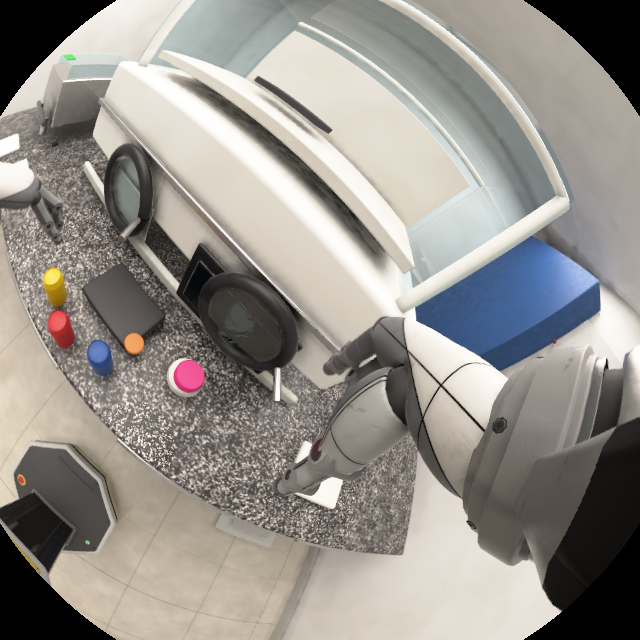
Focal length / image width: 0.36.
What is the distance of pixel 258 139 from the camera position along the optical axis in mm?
402

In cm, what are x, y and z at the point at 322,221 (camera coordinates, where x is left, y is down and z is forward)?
(-0.5, -17.8, 38.8)

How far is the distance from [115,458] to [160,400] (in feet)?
3.018

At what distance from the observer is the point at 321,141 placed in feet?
1.726

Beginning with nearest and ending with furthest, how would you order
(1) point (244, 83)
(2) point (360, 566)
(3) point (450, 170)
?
(1) point (244, 83) < (3) point (450, 170) < (2) point (360, 566)

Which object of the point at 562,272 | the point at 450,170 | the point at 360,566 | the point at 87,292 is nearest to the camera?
the point at 87,292

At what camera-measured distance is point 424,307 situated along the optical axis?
2196mm

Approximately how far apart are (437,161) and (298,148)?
0.597m

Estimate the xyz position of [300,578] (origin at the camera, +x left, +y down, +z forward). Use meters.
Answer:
(0.141, 1.869, 0.875)

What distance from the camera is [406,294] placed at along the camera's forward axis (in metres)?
0.445

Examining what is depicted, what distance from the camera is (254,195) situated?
0.360 metres

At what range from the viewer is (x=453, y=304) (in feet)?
6.063

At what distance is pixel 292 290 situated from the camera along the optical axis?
454 millimetres

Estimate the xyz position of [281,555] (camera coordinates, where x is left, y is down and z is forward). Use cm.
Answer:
(26.8, 163.7, 96.5)

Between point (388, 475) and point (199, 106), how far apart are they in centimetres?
145.2

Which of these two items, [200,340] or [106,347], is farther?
[200,340]

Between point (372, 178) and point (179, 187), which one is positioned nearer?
point (179, 187)

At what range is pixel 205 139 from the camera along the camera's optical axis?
30.8 cm

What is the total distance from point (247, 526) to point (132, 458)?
78.9 cm

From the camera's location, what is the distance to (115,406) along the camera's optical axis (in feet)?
1.132

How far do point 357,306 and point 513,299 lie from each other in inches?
63.77

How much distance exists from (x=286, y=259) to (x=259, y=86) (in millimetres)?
910

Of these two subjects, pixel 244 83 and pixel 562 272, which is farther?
pixel 562 272
